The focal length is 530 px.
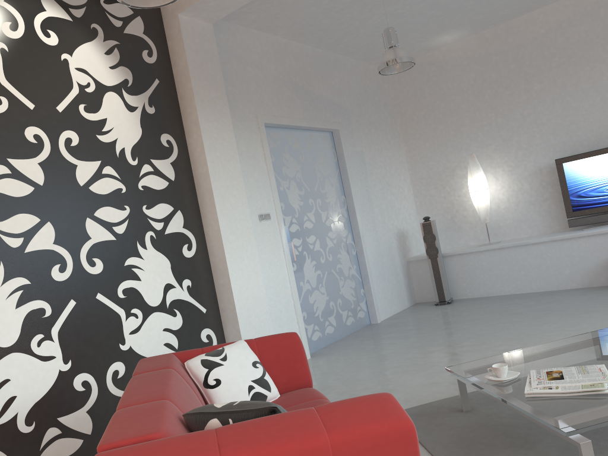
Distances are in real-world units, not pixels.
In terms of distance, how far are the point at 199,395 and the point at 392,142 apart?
5811mm

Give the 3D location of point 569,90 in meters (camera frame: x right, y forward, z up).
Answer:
(3.33, 6.62, 1.73)

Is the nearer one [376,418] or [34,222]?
[376,418]

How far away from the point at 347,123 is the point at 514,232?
273 centimetres

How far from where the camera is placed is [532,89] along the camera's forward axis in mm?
6866

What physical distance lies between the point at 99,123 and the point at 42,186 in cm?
70

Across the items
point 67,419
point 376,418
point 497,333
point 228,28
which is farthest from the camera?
point 228,28

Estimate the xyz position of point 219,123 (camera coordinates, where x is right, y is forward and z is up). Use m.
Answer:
(-0.75, 4.66, 0.92)

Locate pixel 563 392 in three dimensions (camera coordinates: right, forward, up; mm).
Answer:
(1161, 2358, -735)

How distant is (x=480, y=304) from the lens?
642cm

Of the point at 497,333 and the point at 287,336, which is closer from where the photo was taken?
the point at 287,336

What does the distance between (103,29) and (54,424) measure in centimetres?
289

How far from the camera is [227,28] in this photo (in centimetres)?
527

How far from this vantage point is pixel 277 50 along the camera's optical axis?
5880 mm

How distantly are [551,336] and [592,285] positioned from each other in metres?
2.18

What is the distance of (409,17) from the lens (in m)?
6.14

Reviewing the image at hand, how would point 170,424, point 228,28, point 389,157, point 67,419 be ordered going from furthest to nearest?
point 389,157 > point 228,28 > point 67,419 > point 170,424

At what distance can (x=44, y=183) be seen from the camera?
3.53 metres

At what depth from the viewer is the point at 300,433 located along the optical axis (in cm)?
151

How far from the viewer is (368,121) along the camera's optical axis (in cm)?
728

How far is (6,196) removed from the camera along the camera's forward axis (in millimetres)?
3327

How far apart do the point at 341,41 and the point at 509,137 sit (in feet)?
8.57

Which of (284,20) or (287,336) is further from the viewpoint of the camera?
(284,20)
